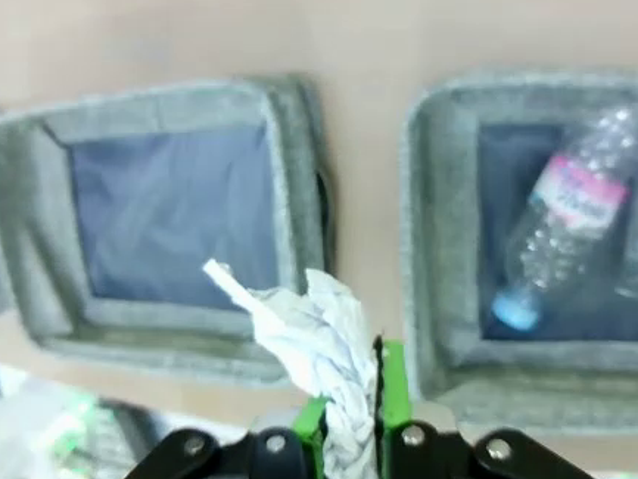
What distance separates the crumpled white paper ball at pixel column 316, row 339 from the blue cap at pixel column 516, row 308? Reply in plain English.
Just about 9.5 inches.
Tell me how much more distant the blue cap at pixel column 516, row 308 is than the crumpled white paper ball at pixel column 316, row 339. Reply in plain English.
About 8.0 inches.
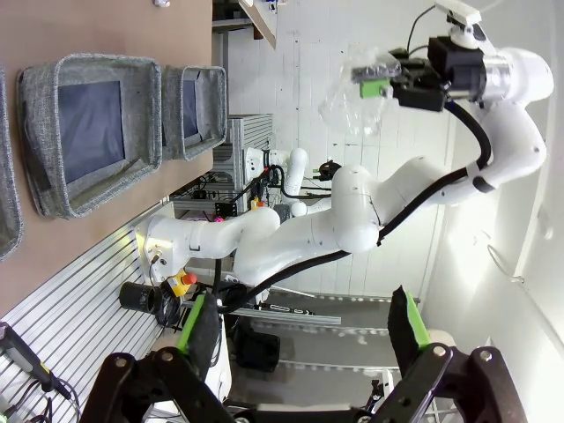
What distance separates the spot at column 115, row 122 from the desk at pixel column 106, row 26? Reply in plain English.
Just about 7.5 inches.
Tell me how much more distant the spot at column 126, row 334 is than the spot at column 62, row 82. Reply in plain English.
About 17.8 inches.
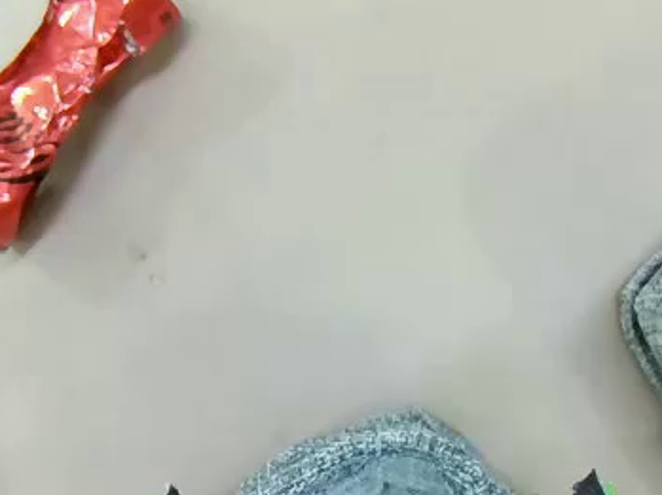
What distance separates the spot at column 477, row 433 from the spot at column 181, row 192? Reply in plain English.
Just about 5.7 inches.
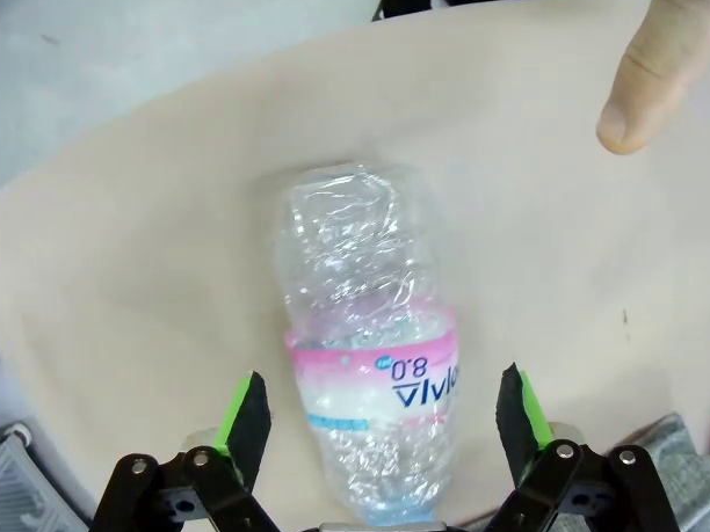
What distance separates the spot at column 185, row 89 from the spot at column 651, row 490? Reply in plain English.
Just about 7.7 inches.
